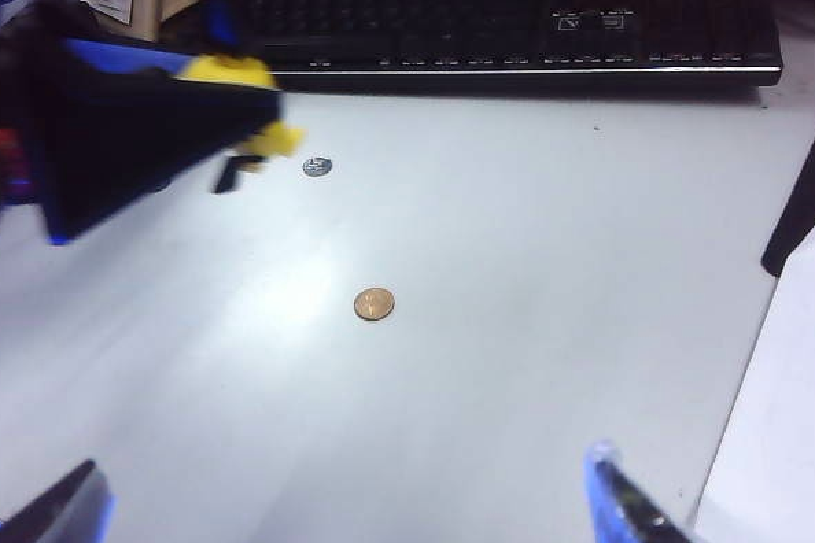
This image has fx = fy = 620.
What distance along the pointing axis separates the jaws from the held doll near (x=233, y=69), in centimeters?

Still 15.0 cm.

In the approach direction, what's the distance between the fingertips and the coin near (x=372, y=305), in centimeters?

Around 17.8 cm forward.

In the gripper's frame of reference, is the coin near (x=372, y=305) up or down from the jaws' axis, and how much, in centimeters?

You'd move 11.2 cm down.

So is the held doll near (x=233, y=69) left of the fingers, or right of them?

The held doll near (x=233, y=69)? left.

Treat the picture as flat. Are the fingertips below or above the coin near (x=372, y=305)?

In the picture, the fingertips are below the coin near (x=372, y=305).

